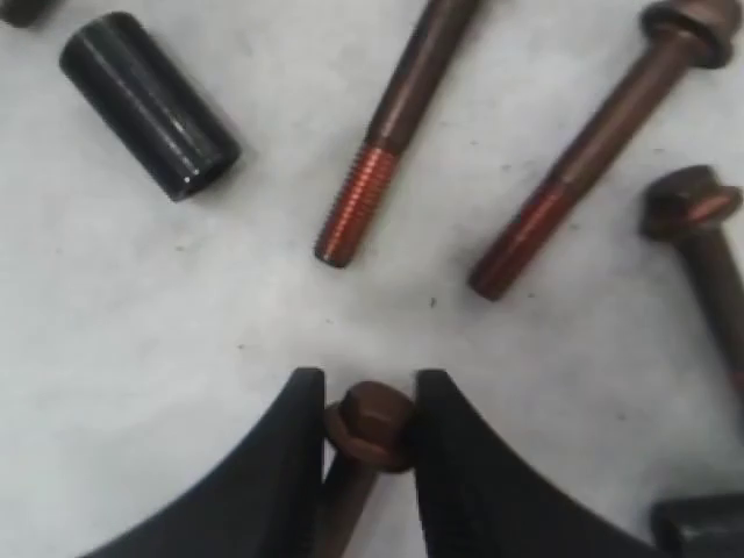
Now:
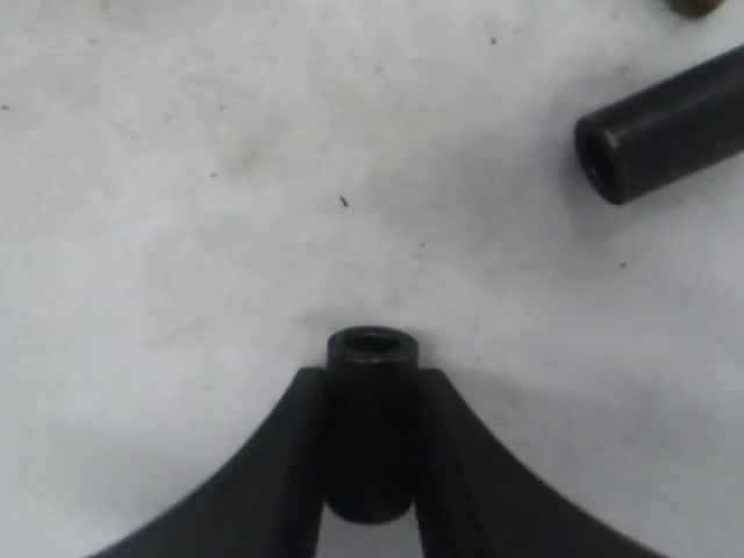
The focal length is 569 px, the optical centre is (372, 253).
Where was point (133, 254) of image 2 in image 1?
hidden
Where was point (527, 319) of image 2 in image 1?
out of view
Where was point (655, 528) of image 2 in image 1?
out of view
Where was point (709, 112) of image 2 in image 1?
out of view
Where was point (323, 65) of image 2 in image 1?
[491, 402]
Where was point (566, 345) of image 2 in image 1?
out of view
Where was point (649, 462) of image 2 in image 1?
out of view
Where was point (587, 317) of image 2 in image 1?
out of view
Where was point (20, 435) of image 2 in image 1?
out of view
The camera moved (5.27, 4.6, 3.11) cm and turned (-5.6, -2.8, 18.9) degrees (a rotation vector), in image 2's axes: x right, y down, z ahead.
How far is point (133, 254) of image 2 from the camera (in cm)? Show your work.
In image 1: hidden, so can't triangulate
Estimated depth ~ 11.3 cm
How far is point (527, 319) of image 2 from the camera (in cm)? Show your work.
In image 1: out of view, so can't triangulate
Estimated depth ~ 11.9 cm
